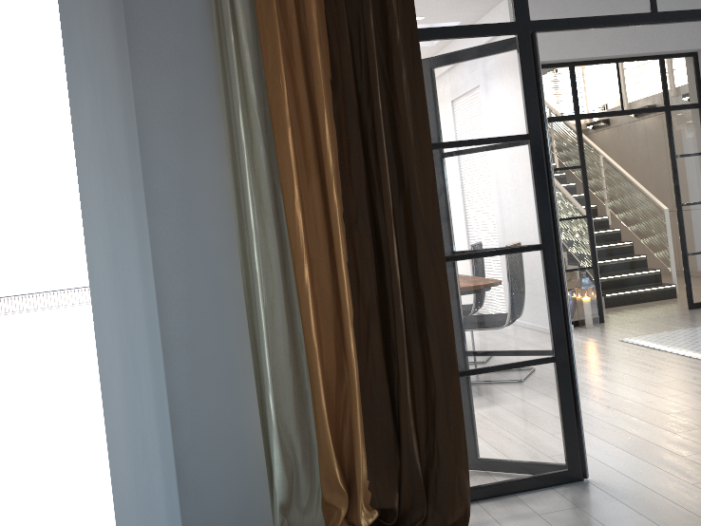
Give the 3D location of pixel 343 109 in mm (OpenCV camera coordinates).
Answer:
(-29, -623, 3392)

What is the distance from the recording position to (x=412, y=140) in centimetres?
337

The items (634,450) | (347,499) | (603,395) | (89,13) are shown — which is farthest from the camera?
(603,395)

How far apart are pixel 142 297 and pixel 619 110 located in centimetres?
704

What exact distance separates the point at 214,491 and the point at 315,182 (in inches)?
51.0

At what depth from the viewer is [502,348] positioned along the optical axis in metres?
3.86

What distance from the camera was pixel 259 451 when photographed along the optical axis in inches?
136

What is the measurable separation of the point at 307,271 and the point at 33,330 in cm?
1408

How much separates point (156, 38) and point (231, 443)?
1.65 m

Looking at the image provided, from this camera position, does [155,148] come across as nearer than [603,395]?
Yes

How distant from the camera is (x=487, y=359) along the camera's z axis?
384 cm

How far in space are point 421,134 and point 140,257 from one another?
125 cm

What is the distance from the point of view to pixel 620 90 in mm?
8594

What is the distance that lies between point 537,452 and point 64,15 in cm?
302

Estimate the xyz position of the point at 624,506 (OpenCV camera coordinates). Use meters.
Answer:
(1.15, 1.02, 3.55)

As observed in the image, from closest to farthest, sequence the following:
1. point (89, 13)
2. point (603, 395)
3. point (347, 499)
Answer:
point (89, 13) → point (347, 499) → point (603, 395)

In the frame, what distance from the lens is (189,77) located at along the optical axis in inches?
133

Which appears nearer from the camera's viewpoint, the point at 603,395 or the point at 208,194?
the point at 208,194

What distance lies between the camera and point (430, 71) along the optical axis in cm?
377

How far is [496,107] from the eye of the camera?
3.82m

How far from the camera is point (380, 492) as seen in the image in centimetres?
340

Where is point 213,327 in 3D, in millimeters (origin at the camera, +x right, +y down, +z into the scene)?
(-549, 255, 3414)
